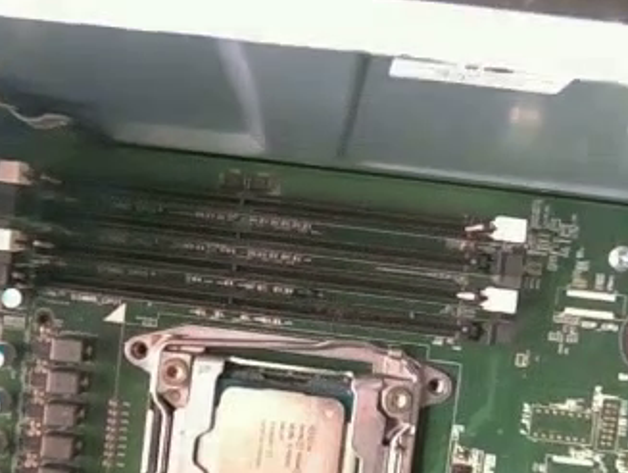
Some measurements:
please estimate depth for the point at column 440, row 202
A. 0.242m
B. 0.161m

A

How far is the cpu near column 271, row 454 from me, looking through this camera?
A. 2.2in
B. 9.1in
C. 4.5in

B

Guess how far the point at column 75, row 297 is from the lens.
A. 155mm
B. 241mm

B

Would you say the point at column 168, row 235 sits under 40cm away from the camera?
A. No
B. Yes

B

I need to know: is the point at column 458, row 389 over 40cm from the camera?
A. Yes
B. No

B

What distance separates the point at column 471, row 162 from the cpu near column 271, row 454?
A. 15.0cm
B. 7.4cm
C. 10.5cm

C

